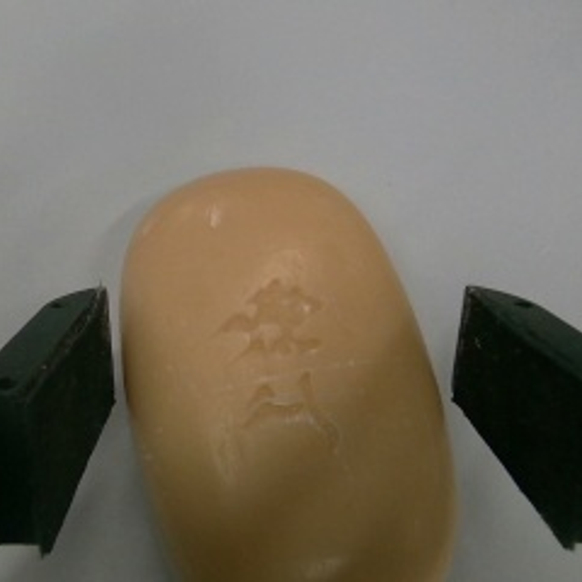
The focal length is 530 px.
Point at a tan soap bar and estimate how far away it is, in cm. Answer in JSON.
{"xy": [284, 401], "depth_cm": 7.6}
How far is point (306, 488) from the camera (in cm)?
7.3
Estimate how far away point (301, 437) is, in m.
0.074
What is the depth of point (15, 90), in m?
0.140
